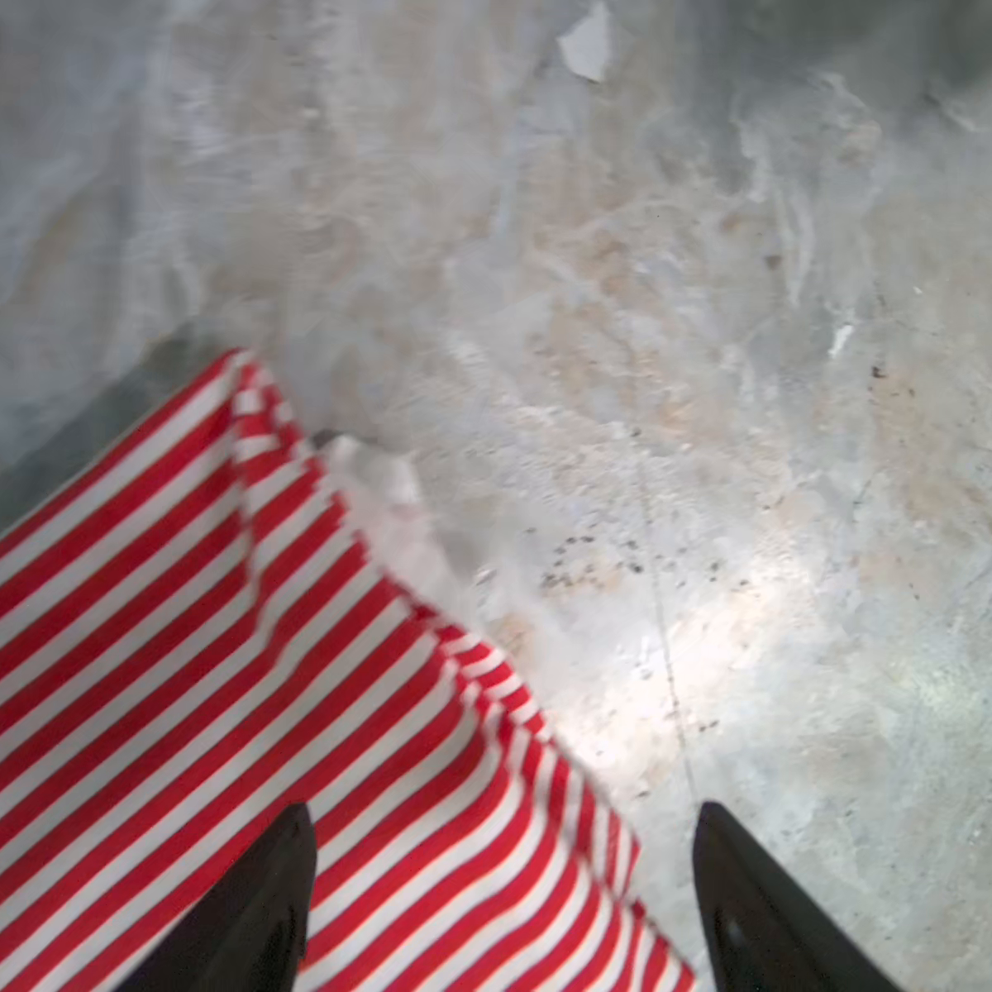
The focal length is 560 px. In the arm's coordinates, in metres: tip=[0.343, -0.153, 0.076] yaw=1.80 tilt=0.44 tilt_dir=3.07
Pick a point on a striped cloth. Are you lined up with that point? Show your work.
Striped cloth: pixel (6, 783)
Where the gripper would land: (477, 728)
Gap right in the image: about -0.109 m
Gap up in the image: about -0.010 m
Image right, in the arm's axes = (cos(yaw), sin(yaw)) = (cos(1.80), sin(1.80)) = (-0.227, 0.974)
Image up, in the arm's axes = (-sin(yaw), cos(yaw)) = (-0.974, -0.227)
Move = gap right * image right + gap up * image up = -0.109 * (-0.227, 0.974) + (-0.010) * (-0.974, -0.227) = (0.034, -0.104) m
Goal = tip + move = (0.343, -0.153) + (0.034, -0.104) = (0.377, -0.257) m
Length of the move = sqrt(0.034^2 + (-0.104)^2) = 0.109 m
Lined up (within 0.02 m)? 0.109 >= 0.02, so no
